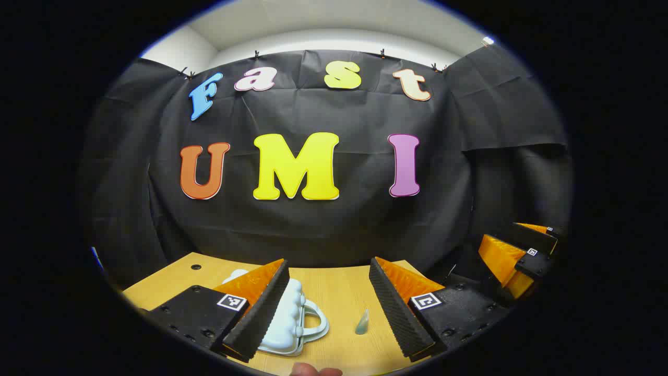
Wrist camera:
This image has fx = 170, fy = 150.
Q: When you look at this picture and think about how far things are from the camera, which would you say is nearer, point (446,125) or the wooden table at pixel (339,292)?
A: The wooden table at pixel (339,292)
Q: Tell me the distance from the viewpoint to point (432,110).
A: Around 69 cm
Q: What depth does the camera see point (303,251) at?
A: Around 67 cm
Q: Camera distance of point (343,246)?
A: Around 68 cm
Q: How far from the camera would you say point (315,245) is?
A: Around 67 cm
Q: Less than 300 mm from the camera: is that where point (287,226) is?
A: No
